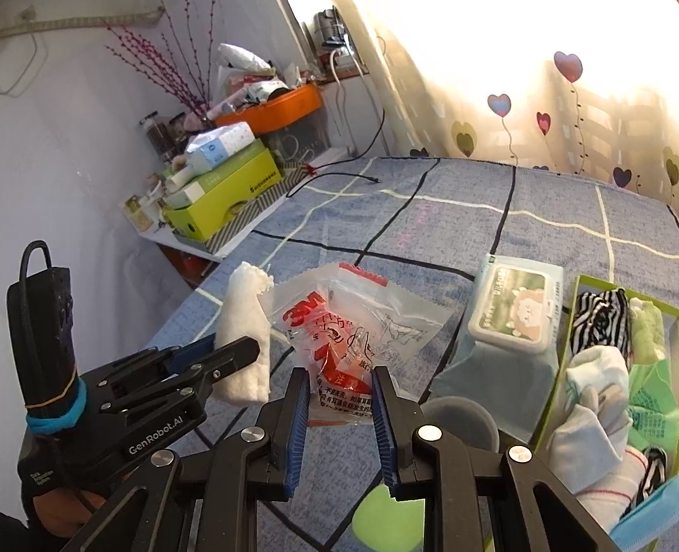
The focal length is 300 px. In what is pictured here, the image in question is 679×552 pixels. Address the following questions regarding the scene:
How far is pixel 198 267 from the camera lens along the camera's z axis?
1082 millimetres

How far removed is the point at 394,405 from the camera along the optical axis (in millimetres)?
89

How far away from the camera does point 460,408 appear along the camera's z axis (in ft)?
0.585

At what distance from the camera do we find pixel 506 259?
26.1cm

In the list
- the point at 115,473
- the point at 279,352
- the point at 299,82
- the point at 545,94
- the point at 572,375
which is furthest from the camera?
the point at 299,82

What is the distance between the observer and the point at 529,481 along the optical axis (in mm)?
50

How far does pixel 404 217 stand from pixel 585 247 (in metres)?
0.275

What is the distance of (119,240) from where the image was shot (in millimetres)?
944

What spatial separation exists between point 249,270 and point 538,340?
216 millimetres

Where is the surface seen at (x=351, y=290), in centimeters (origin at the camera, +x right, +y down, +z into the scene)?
(0.5, 0.6, 11.4)

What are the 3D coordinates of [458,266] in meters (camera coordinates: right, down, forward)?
(0.142, -0.013, 0.342)

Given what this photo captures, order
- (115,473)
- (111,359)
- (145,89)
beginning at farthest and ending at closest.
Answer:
(111,359)
(145,89)
(115,473)

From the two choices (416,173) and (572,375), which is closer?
(572,375)

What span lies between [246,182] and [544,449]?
731 millimetres

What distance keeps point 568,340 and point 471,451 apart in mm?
209

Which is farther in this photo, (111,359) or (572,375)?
(111,359)

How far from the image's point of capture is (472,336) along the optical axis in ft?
0.661

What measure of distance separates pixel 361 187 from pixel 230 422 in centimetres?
46.4

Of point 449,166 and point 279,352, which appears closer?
point 279,352

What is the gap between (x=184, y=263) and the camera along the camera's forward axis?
42.60 inches

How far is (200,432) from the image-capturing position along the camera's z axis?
286mm

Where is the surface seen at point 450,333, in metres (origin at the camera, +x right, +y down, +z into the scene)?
(0.113, 0.057, 0.286)

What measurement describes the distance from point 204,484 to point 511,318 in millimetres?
218
